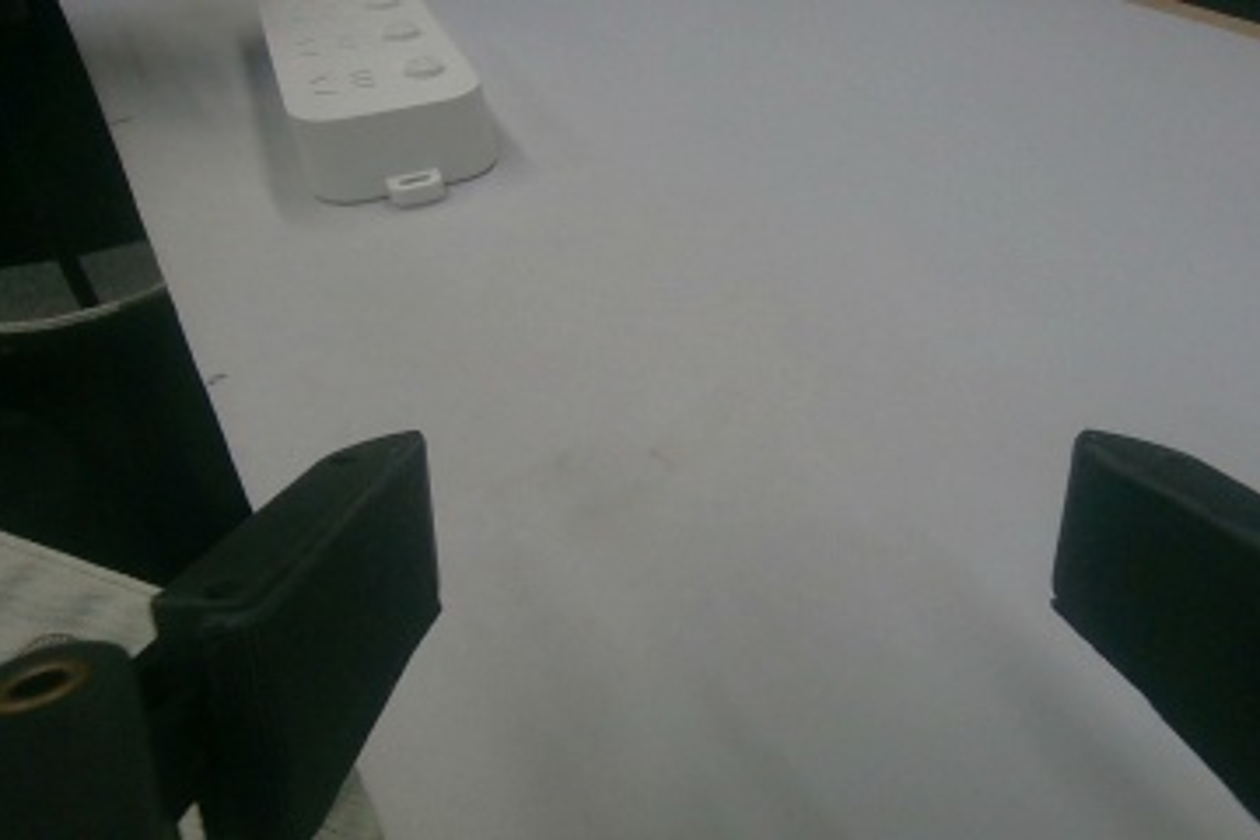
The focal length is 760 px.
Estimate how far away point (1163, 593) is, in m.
0.081
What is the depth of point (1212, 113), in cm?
33.9
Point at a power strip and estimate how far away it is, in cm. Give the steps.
Pixel: (379, 82)
Endpoints: (287, 117), (466, 67)
Span in pixels = √((466 − 287)² + (117 − 67)²) = 186 px
Physical span ≈ 6.6 cm
Distance from the camera = focal length × physical span ÷ span in pixels = 760 × 6.6 ÷ 186 = 27.0 cm
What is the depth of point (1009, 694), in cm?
14.5
